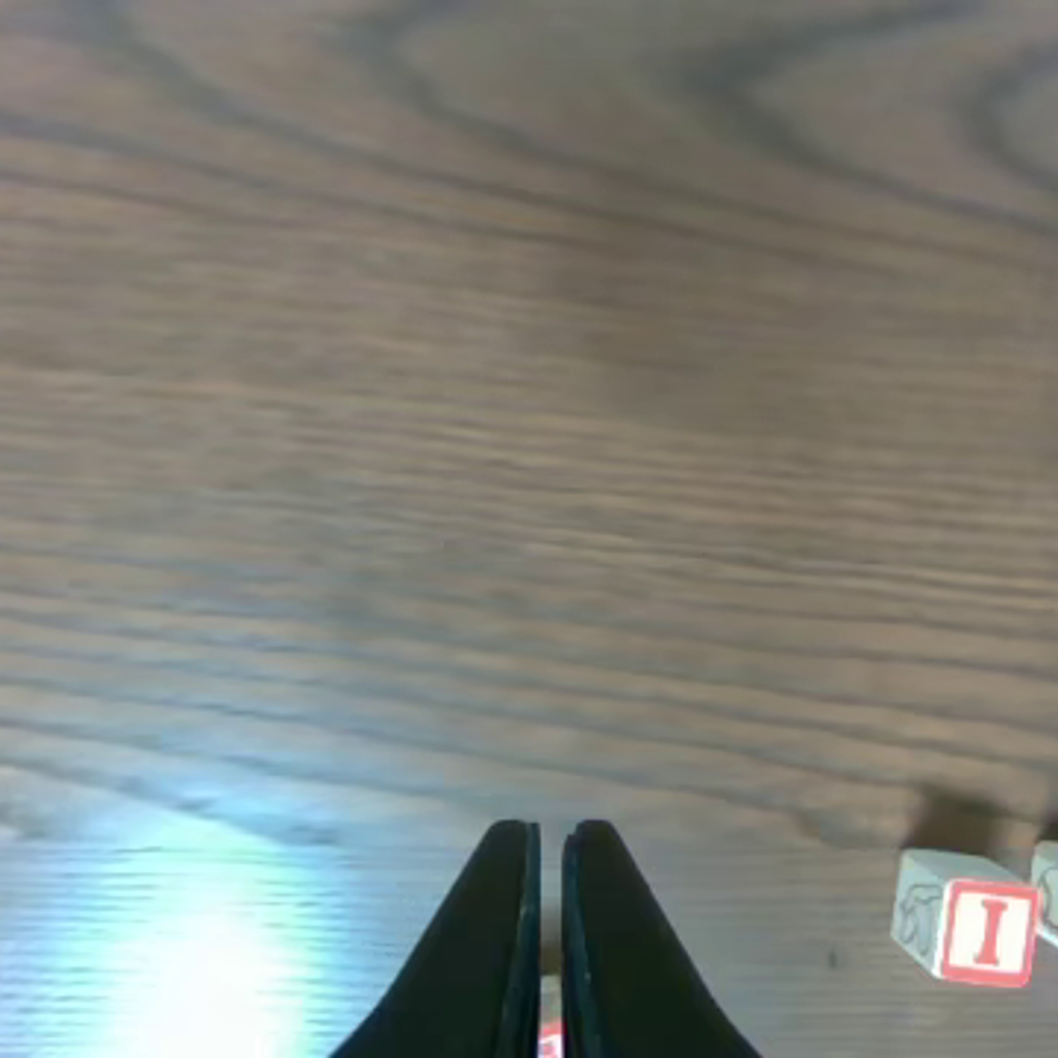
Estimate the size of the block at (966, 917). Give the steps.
Physical size ≈ 3.6 cm
Opposite edges: (959, 980), (973, 857)
Size in pixels = √((973 - 959)² + (980 - 857)²) = 124 px
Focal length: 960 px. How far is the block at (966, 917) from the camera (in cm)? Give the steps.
Distance from the camera = focal length × physical size / size in pixels = 960 × 3.6 / 124 = 27.9 cm
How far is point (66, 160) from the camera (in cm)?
28.8
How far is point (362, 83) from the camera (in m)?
0.298
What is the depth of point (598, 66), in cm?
30.5
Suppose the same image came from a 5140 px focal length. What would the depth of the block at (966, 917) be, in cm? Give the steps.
Distance from the camera = focal length × physical size / size in pixels = 5140 × 3.6 / 124 = 149.2 cm
